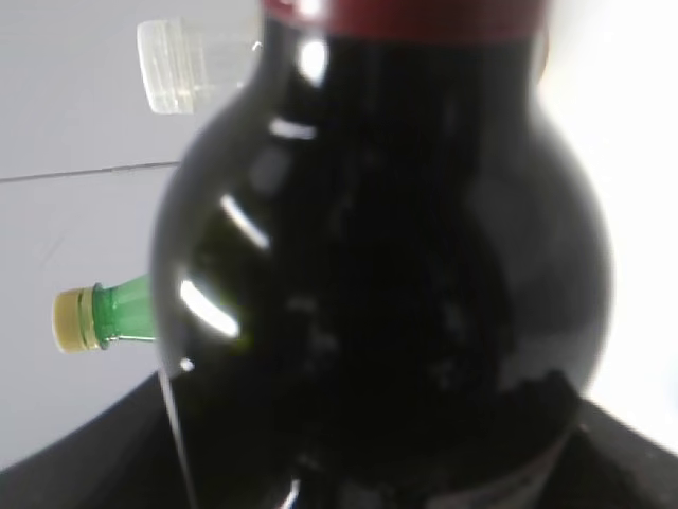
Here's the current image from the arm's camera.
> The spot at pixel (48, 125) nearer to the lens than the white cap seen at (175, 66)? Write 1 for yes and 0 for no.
0
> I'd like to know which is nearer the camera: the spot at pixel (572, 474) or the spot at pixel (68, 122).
the spot at pixel (572, 474)
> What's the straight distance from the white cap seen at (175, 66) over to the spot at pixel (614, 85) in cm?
18.1 centimetres
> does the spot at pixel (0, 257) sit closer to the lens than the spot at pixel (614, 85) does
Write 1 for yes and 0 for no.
0
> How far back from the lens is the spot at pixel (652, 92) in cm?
18.5 centimetres
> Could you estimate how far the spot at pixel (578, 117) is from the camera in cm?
22.4 centimetres
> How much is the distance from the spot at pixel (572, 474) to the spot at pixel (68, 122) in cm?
43.2 centimetres
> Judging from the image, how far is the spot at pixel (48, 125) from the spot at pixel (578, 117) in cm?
37.7 centimetres
